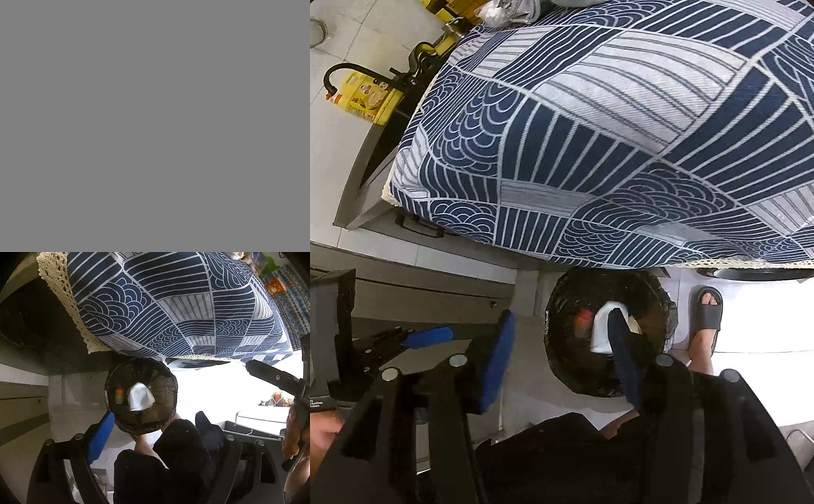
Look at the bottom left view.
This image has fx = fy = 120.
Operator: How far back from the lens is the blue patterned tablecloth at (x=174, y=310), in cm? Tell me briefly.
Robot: It's about 15.9 centimetres away.
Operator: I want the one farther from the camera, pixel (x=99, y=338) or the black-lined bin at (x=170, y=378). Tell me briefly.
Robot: The black-lined bin at (x=170, y=378), by depth.
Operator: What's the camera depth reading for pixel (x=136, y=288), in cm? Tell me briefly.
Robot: 10.3 centimetres, roughly.
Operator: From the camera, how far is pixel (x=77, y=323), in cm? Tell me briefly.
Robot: It's 16.0 centimetres away.
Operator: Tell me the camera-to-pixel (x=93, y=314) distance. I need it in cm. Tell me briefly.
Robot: Somewhere near 11.4 centimetres.
